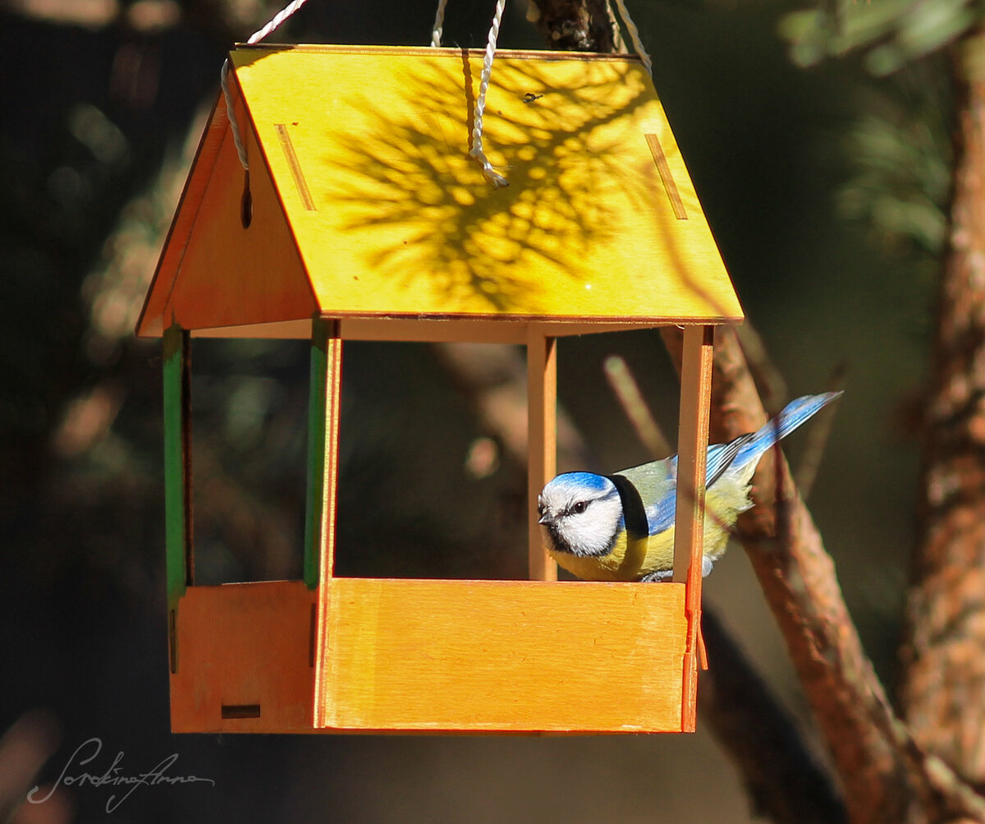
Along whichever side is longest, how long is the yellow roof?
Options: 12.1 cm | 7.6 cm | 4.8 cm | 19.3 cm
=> 19.3 cm
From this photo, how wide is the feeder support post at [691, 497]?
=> 1.0 cm
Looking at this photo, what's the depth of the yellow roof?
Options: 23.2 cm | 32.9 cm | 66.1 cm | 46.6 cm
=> 66.1 cm
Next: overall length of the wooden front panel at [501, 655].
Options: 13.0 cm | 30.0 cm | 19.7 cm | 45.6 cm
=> 13.0 cm
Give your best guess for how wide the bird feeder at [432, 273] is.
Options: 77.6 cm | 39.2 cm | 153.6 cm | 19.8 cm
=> 19.8 cm
